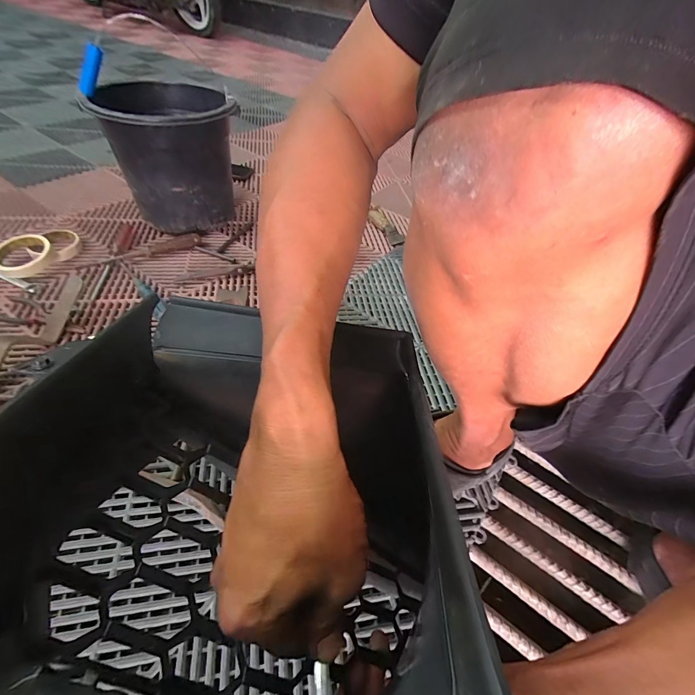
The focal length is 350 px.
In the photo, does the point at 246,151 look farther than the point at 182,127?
Yes

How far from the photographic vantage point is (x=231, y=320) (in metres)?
0.29

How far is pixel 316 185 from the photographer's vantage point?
209 mm

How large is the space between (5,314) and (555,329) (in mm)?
787

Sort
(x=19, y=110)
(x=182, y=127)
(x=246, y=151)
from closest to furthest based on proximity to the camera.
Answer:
(x=182, y=127), (x=246, y=151), (x=19, y=110)

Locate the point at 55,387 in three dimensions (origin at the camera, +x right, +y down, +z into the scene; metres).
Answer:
(-0.161, 0.022, 0.191)

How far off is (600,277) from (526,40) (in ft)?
0.27

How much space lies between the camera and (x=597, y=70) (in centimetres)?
8.2

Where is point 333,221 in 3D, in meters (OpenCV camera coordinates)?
(-0.008, -0.077, 0.212)

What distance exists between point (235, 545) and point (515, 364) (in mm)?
176

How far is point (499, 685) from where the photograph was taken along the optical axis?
102 mm

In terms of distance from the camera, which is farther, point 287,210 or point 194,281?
point 194,281

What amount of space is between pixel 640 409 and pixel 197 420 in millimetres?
303

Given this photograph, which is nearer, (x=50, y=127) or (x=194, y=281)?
(x=194, y=281)

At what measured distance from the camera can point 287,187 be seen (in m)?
0.21

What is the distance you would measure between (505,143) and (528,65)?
18mm

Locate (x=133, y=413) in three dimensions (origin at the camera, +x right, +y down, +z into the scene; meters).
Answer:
(-0.142, 0.044, 0.229)

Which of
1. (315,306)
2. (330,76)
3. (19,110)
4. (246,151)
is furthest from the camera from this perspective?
(19,110)

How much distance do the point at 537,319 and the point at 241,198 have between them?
98.2 cm

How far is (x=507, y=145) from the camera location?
0.343 feet

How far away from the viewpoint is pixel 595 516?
46.8 centimetres

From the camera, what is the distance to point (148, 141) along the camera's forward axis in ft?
2.07

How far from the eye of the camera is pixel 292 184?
20.6 centimetres
